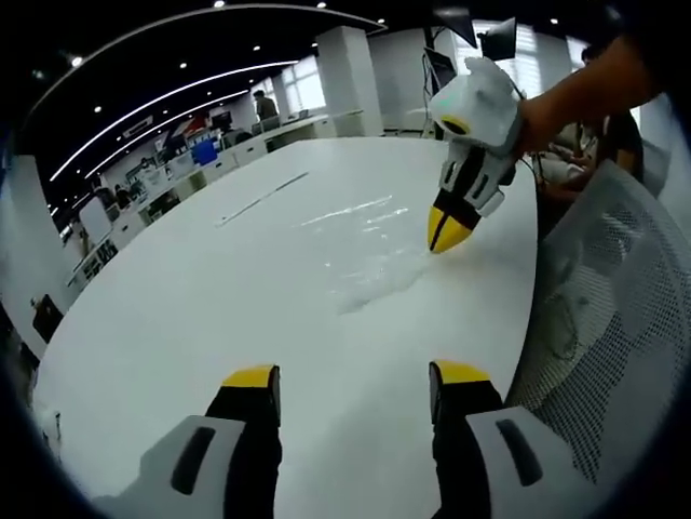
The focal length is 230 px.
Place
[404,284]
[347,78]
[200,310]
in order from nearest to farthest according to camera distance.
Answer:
[404,284] < [200,310] < [347,78]

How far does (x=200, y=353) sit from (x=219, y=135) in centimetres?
558.3

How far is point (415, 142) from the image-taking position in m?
0.750

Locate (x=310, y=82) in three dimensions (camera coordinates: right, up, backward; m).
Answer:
(-1.016, 4.324, -4.257)

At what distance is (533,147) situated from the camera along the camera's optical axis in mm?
156

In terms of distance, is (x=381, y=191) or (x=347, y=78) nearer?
(x=381, y=191)

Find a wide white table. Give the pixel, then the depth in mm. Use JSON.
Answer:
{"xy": [216, 292], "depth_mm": 293}

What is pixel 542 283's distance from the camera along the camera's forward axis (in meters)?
0.210

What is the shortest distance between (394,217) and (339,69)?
486.3 cm

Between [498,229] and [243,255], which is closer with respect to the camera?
[498,229]

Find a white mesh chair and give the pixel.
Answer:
(606, 314)

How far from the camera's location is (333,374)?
0.594 feet

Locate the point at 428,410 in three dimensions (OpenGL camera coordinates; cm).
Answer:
(5.9, -11.5, -14.2)

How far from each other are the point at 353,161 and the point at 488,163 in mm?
522

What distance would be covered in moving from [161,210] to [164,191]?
269.7 centimetres

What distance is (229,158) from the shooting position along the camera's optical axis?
80.01 inches

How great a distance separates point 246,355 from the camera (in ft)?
0.678

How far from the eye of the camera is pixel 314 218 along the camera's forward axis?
39.8 cm

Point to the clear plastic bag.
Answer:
(373, 243)

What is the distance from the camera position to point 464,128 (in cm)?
15.0
